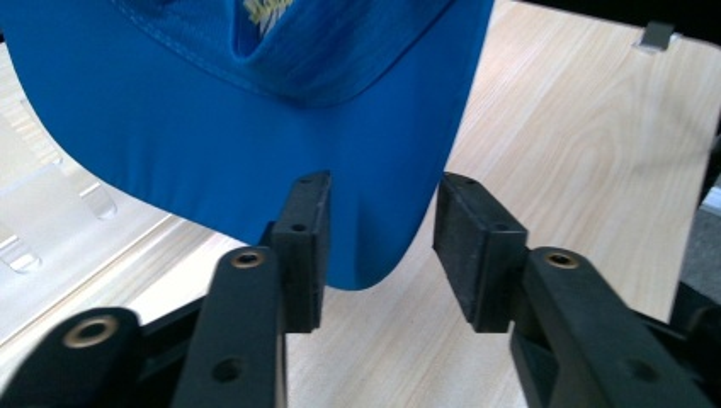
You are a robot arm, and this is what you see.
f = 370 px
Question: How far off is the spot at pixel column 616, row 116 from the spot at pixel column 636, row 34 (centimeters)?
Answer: About 13.2 cm.

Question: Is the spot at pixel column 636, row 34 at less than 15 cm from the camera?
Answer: no

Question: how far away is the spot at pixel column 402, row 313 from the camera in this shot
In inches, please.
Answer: I'd estimate 7.1 in.

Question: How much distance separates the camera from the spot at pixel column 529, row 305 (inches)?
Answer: Its depth is about 3.0 in.

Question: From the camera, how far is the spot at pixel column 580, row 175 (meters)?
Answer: The depth is 0.232 m.

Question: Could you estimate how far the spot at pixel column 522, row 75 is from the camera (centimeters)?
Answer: Close to 30.1 cm.

